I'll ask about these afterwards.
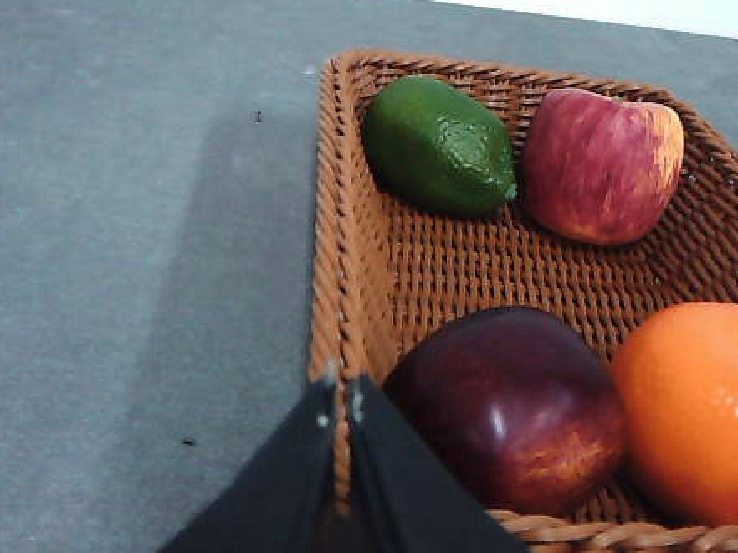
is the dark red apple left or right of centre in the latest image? right
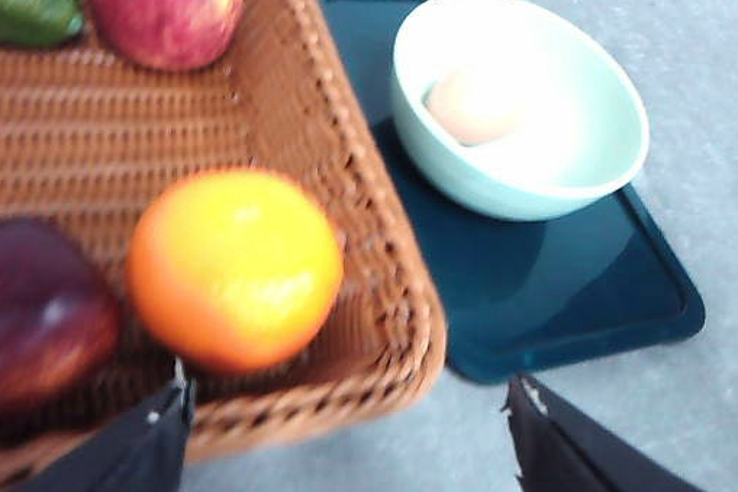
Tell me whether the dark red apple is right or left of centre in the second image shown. left
